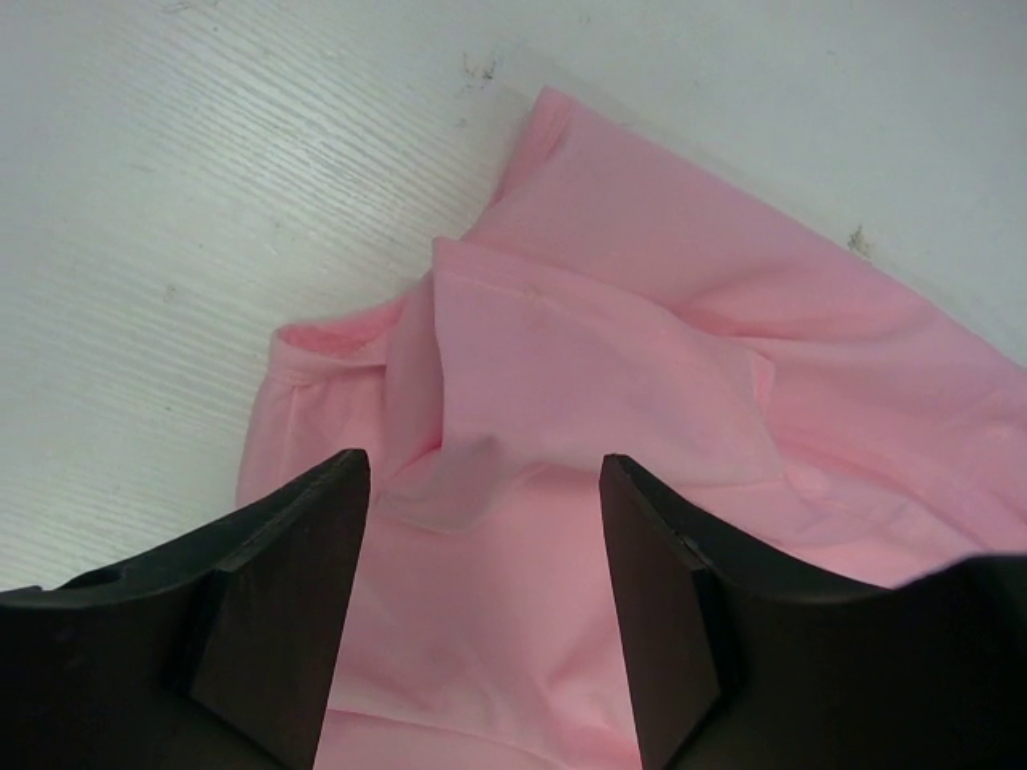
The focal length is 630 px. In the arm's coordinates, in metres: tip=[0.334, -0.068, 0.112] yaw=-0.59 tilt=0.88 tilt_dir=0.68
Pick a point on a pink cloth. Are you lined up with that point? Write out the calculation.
Pink cloth: at (629, 308)
Where the gripper would land if it went straight down: (414, 429)
Gap right in the picture ≈ 0.088 m
Gap up in the picture ≈ 0.047 m
Picture right, in the arm's axes = (cos(yaw), sin(yaw)) = (cos(-0.59), sin(-0.59)) = (0.831, -0.556)
Picture up, in the arm's axes = (-sin(yaw), cos(yaw)) = (0.556, 0.831)
Move = gap right · picture right + gap up · picture up = 0.088 · (0.831, -0.556) + 0.047 · (0.556, 0.831) = (0.099, -0.010) m
Goal = tip + move = (0.334, -0.068) + (0.099, -0.010) = (0.433, -0.078) m
Length of the move = √(0.099² + (-0.010)²) = 0.100 m
Lined up (within 0.02 m)? 0.100 ≥ 0.02, so no
